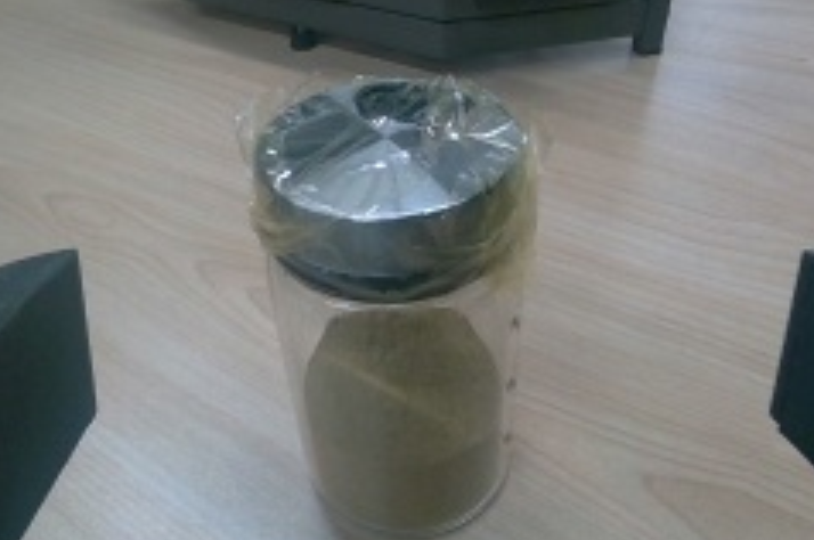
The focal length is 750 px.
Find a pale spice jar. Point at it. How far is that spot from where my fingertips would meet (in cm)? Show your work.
Where the fingertips would meet: at (423, 272), depth ≈ 11.2 cm
Pale spice jar: at (395, 316), depth ≈ 14.8 cm
Ahead = object depth - fingertip depth = 14.8 - 11.2 = 3.6 cm
Right of the fingertips ≈ -0.3 cm
Down from the fingertips ≈ 1.1 cm
Distance = √(ahead² + right² + down²) = √(3.6² + (-0.3)² + 1.1²) = 3.8 cm
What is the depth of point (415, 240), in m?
0.14
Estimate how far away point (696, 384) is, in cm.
22.6
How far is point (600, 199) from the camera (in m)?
0.31
